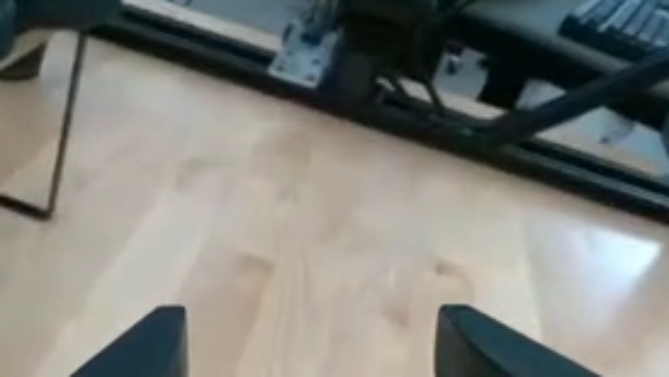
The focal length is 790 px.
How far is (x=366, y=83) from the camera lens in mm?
793

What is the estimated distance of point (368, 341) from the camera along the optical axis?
49.5cm

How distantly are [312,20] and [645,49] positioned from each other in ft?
1.38

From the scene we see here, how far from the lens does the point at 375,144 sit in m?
0.77

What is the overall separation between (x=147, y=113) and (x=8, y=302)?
0.29 m

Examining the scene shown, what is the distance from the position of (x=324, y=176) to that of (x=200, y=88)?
0.562ft

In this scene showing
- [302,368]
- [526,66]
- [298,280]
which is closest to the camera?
[302,368]

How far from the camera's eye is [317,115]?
0.79 m

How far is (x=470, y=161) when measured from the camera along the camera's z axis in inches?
31.34

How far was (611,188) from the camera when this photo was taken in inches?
31.47

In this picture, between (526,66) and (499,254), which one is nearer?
(499,254)

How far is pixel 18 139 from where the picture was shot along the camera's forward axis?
571 millimetres

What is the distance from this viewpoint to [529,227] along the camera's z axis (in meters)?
0.71

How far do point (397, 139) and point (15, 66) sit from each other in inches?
14.45

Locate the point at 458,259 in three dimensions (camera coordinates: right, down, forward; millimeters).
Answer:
(93, 54, 621)

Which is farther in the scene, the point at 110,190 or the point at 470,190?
the point at 470,190

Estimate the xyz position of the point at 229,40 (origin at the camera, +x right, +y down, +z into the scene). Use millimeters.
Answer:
(-114, -159, 837)

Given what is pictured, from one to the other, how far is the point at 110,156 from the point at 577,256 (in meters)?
0.39

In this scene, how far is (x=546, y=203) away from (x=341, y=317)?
0.33m

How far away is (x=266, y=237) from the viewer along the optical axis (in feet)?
1.85

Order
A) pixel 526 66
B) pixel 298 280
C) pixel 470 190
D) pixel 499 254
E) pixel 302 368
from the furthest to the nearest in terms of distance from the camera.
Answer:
pixel 526 66 → pixel 470 190 → pixel 499 254 → pixel 298 280 → pixel 302 368

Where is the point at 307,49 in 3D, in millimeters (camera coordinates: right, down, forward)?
(-31, -150, 858)

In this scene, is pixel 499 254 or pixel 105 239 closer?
pixel 105 239
